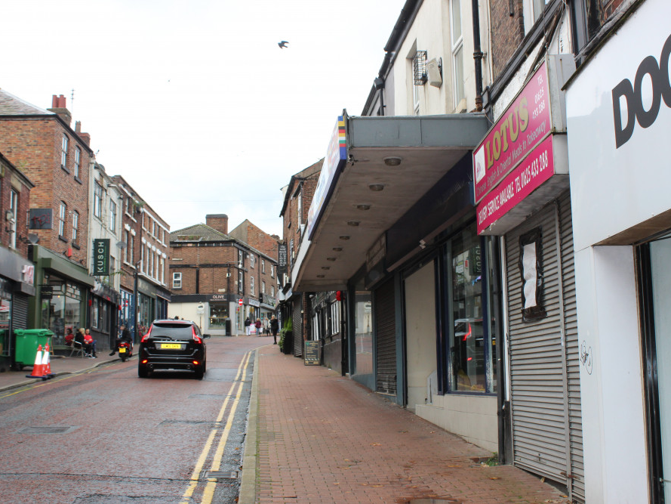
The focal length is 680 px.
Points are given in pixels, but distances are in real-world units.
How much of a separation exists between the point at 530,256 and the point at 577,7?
8.06ft

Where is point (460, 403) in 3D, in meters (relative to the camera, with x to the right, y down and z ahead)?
(1.73, 2.09, 9.47)

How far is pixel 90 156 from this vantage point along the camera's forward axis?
34334mm

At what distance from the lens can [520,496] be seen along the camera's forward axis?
616 cm

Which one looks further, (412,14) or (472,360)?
(412,14)

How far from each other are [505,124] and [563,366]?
2.50 meters

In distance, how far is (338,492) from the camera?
6430 mm

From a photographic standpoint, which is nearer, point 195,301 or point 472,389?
point 472,389

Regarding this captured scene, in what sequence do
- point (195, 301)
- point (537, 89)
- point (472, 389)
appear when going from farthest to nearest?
point (195, 301), point (472, 389), point (537, 89)

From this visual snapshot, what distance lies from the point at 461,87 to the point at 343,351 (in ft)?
40.5

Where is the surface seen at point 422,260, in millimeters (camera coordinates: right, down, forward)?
(1526, 146, 11997)

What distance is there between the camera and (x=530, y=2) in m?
7.82

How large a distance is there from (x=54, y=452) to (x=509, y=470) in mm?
5298

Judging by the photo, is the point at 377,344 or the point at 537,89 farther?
the point at 377,344

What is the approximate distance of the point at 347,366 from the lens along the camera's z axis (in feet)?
69.3

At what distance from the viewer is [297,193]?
3403 centimetres

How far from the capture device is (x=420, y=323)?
43.1 feet

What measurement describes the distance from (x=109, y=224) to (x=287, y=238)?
33.3 feet

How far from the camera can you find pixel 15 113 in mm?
28930

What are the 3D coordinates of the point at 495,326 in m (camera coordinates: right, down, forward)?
(1.93, 0.89, 8.24)

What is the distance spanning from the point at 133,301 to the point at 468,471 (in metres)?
40.2

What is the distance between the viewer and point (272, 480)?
22.6 ft

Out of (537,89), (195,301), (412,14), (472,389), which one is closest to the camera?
(537,89)
